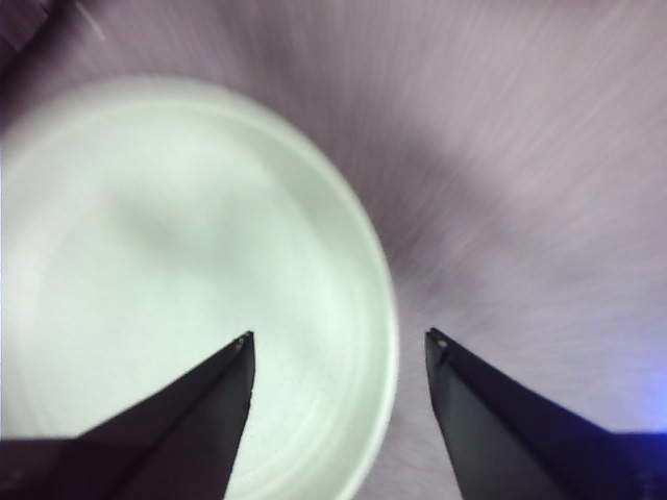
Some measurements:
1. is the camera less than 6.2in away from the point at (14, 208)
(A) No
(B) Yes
A
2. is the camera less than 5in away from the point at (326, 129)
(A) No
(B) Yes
A
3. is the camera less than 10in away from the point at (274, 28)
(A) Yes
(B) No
A
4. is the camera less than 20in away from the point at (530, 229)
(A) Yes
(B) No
A
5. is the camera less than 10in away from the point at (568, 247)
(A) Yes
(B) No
A
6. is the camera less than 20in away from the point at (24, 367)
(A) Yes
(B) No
A
